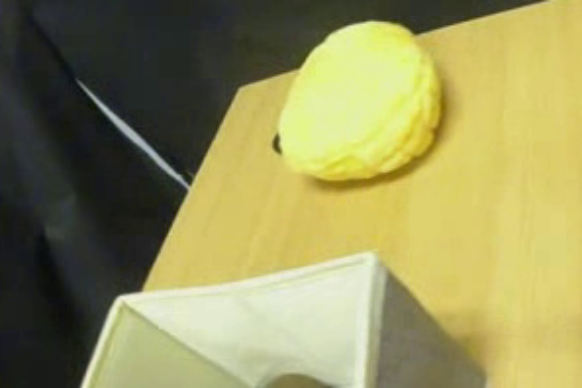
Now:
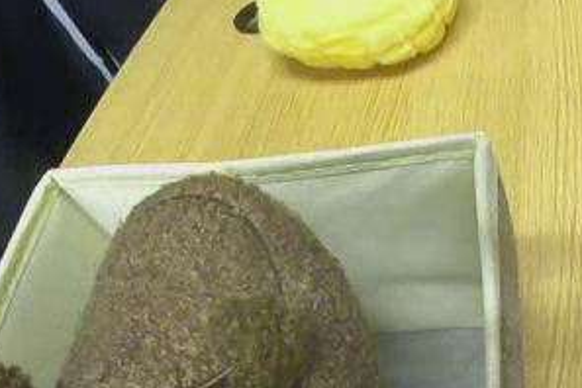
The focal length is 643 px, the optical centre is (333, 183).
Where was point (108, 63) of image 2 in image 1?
[186, 181]
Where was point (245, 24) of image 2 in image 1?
[277, 147]
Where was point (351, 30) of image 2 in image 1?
[349, 150]
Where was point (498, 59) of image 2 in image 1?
[480, 151]
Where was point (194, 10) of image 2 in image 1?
[242, 134]
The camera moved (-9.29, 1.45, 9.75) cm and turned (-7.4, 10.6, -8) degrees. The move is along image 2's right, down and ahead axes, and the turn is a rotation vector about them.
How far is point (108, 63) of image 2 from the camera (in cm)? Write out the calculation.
In image 1: (186, 181)
Lens distortion: too large to triangulate
Depth by eye ≈ 103.8 cm
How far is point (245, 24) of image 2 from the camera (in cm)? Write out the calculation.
In image 1: (277, 147)
Lens distortion: too large to triangulate
Depth by eye ≈ 60.7 cm
